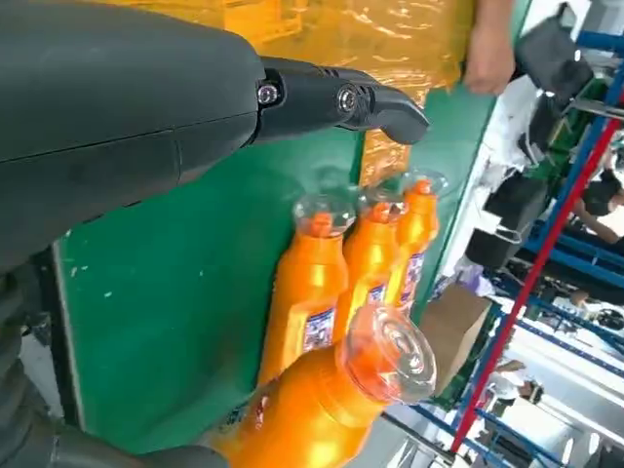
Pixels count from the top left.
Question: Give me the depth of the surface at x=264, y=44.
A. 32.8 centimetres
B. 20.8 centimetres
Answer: A

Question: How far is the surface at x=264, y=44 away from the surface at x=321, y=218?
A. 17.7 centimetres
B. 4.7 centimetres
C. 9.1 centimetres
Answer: A

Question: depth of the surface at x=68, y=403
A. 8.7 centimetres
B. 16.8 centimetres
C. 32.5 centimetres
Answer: C

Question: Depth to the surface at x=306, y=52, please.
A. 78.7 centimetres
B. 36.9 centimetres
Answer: B

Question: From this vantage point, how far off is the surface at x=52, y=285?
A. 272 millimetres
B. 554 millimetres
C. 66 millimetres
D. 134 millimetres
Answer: A

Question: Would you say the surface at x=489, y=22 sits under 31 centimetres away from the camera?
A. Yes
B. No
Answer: B

